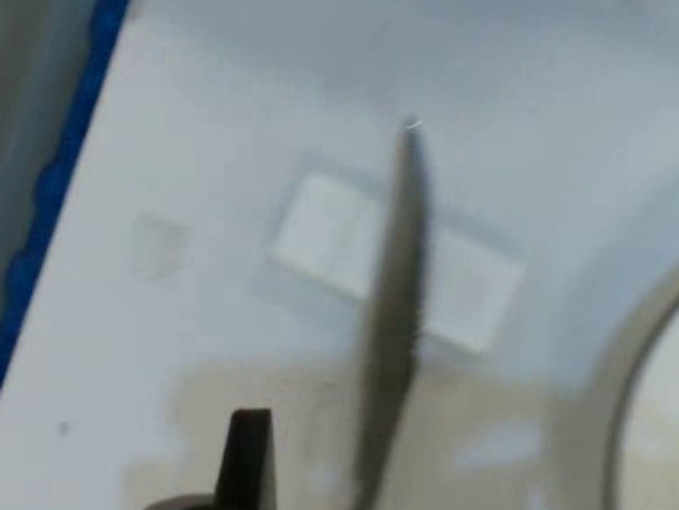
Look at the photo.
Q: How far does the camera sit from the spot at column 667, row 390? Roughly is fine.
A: About 0.32 meters
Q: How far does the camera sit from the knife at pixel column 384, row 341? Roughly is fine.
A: About 0.35 meters
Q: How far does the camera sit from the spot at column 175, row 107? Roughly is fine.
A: About 0.37 meters
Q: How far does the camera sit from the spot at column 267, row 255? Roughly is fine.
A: About 0.36 meters
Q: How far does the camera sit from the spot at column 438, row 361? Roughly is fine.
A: About 0.34 meters
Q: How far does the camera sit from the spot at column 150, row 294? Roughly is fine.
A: About 0.37 meters
